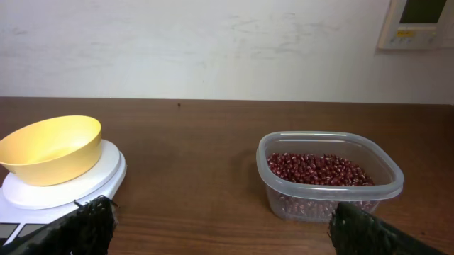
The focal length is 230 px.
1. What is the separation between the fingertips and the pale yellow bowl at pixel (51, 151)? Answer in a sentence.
The distance separating the pale yellow bowl from the fingertips is 0.362 meters.
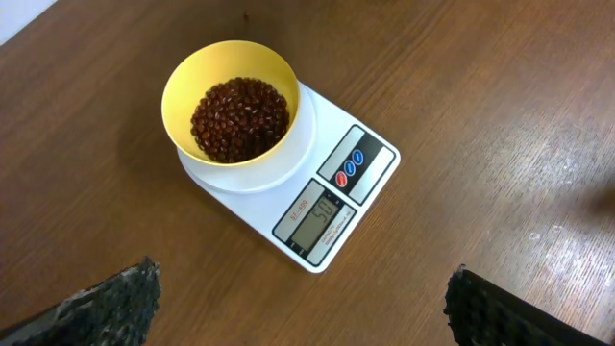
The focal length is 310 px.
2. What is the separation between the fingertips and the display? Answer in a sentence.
The distance separating the display from the fingertips is 0.212 meters.
